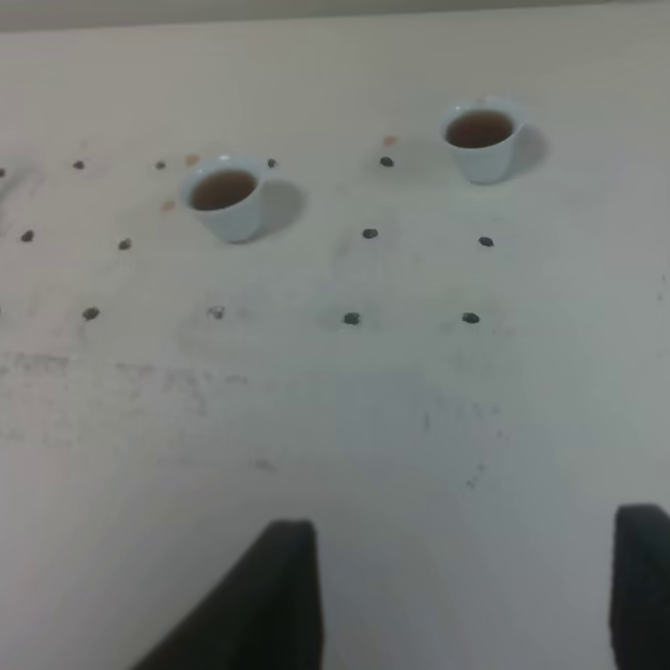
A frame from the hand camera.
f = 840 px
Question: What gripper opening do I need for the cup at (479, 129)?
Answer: Somewhere near 5.0cm.

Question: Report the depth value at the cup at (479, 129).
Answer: It's roughly 54.9cm from the lens.

